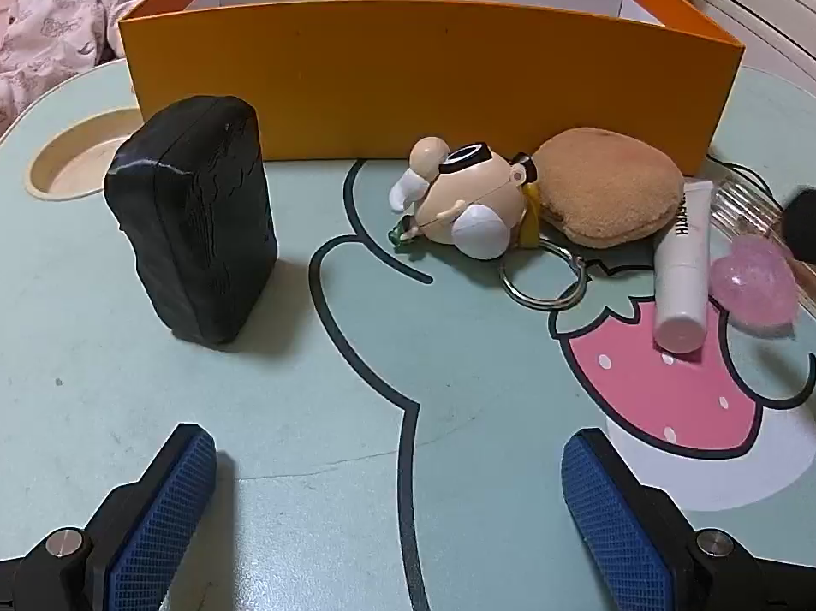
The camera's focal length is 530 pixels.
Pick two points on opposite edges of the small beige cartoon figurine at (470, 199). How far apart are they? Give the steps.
Physical size: about 4.5 cm
Endpoints: (391, 190), (537, 208)
Size in the image = sqrt((537 - 391)^2 + (208 - 190)^2) = 147 px
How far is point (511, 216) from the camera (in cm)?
14.9
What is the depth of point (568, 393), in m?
0.132
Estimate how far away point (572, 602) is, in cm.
9.6
